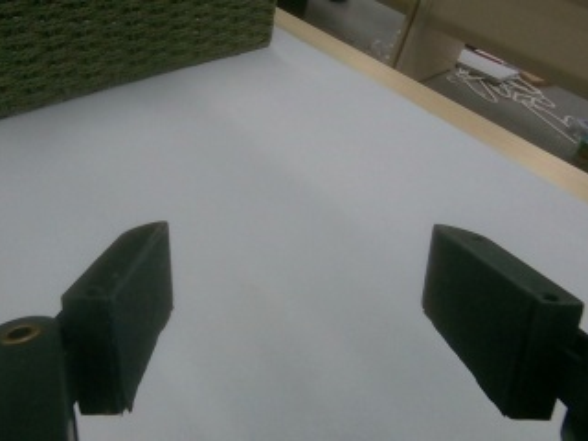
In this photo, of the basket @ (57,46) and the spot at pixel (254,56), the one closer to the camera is the basket @ (57,46).
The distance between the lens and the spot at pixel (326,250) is 285 mm.
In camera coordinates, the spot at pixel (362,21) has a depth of 2522 mm.
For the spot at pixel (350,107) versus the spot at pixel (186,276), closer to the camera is the spot at pixel (186,276).
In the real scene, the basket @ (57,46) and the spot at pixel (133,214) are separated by 173 mm, point to point.
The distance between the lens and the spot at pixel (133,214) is 276 mm.
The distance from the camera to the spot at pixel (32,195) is 269 mm.
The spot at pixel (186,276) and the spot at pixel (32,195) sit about 131 mm from each other.
